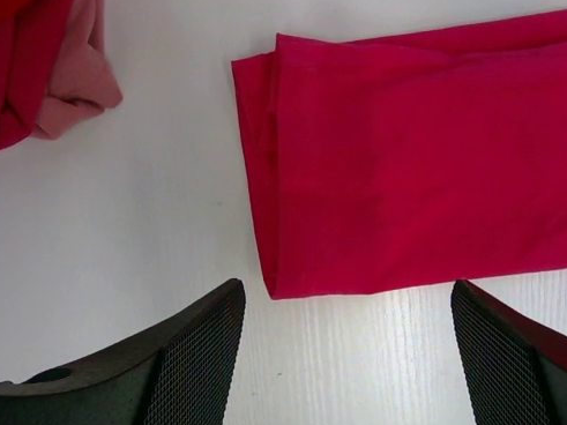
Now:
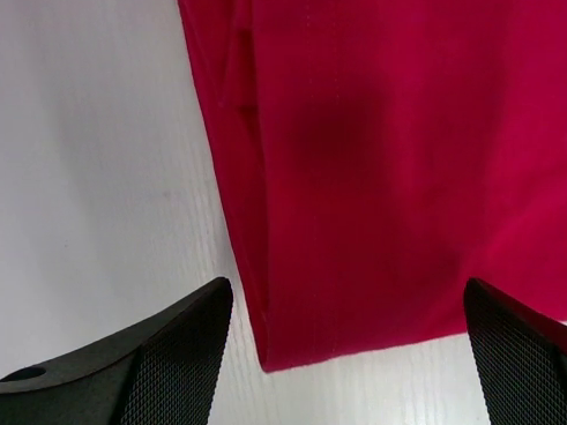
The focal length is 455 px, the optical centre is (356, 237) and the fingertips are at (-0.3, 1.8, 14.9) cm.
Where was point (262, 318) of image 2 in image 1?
[273, 276]
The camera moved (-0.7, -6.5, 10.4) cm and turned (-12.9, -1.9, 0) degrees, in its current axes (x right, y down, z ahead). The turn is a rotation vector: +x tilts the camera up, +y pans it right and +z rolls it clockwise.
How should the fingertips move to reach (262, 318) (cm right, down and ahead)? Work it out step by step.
Same point in image 1: (273, 276)
Lens distortion: small
Without the rotation = (273, 276) rotated by (12.9, 1.9, 0) degrees = (288, 173)
Parallax in y = 173 - 318 = -145 px
Pixels from centre = 173 - 237 = -64 px
Depth = (focal length · move down - pixels from centre · move ahead) / parallax = (455 · (-6.5) - (-64) · 10.4) / (-145) = (-2957.5 - (-665.6)) / (-145) = -2291.9 / (-145) = 15.8 cm
Right of the camera = (x - centre x) · depth / focal length = (262 - 356) · 15.8 / 455 = -3.3 cm
Down from the camera = (y - centre y) · depth / focal length = (318 - 237) · 15.8 / 455 = 2.8 cm
Offset = (right, down, depth) - fingertips = (-3.3, 2.8, 15.8) - (-0.3, 1.8, 14.9) = (-3.0, 1.0, 0.9) cm
Is that point where the fingertips would close? maybe
